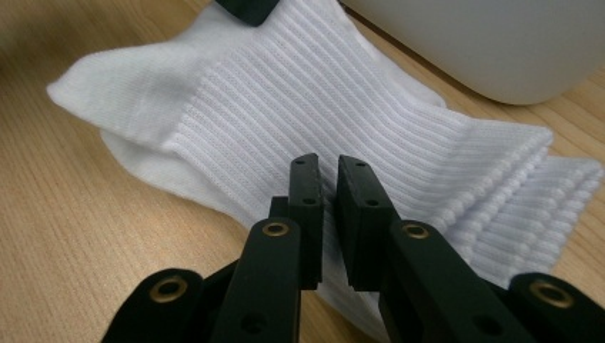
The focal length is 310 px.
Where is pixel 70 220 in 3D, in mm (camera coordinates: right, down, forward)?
(-88, 19, 117)

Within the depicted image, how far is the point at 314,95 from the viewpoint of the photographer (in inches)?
4.72

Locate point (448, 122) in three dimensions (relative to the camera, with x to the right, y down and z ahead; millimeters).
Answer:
(59, -20, 124)

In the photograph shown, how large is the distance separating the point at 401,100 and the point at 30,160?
0.157 metres

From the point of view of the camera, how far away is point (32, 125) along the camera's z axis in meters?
0.135

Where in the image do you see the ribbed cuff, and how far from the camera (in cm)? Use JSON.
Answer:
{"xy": [286, 107], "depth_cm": 11.8}

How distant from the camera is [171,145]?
0.357ft

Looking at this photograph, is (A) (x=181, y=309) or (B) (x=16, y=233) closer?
(A) (x=181, y=309)

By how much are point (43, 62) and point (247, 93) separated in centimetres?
11.6

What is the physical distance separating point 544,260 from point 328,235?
65 mm

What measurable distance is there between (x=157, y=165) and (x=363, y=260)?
3.26 inches

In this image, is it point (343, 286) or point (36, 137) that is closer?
point (343, 286)

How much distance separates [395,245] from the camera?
0.216ft

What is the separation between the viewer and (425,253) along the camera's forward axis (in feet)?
0.201

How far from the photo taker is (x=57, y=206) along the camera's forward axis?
4.70 inches

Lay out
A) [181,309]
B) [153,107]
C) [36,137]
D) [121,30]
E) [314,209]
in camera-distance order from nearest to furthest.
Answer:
1. [181,309]
2. [314,209]
3. [153,107]
4. [36,137]
5. [121,30]

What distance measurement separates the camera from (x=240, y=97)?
114 mm

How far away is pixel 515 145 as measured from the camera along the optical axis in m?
0.113
